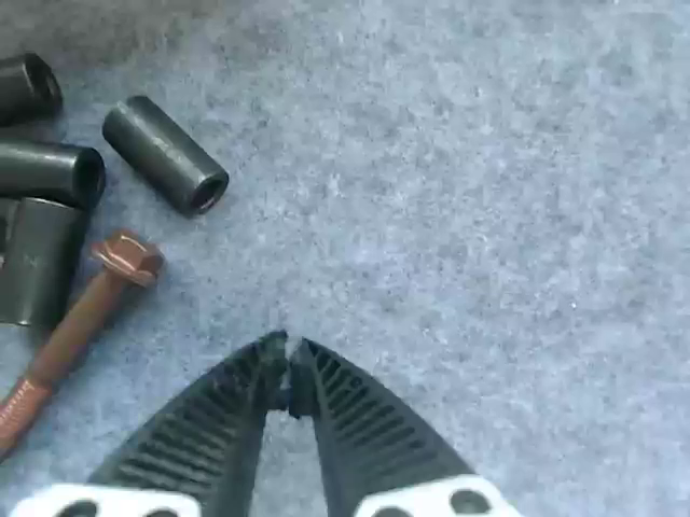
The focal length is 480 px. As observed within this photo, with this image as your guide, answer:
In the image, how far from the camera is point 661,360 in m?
0.134

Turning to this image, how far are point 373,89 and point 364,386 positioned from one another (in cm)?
9.0

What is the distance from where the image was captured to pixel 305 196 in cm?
14.3

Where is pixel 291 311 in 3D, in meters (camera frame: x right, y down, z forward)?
(-0.017, 0.015, 0.139)

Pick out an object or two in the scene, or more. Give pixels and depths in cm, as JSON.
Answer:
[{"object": "hex-headed bolt", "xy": [80, 323], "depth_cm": 12.6}, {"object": "black sleeve", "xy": [164, 153], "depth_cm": 13.4}]

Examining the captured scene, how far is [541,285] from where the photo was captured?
0.138 metres

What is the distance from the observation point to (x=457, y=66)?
14.8 centimetres

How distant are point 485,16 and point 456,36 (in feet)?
0.036

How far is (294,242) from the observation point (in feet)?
0.464

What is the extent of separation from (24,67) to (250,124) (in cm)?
6.3

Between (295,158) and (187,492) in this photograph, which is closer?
(187,492)

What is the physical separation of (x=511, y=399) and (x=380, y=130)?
0.281 ft

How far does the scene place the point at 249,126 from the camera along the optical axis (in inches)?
5.78

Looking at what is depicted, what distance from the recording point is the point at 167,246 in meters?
0.142

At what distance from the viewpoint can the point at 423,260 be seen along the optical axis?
5.51 inches

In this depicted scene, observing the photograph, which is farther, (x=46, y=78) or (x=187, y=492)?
(x=46, y=78)

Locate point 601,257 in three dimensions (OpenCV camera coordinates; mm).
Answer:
(71, 0, 138)

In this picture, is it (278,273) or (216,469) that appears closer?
(216,469)
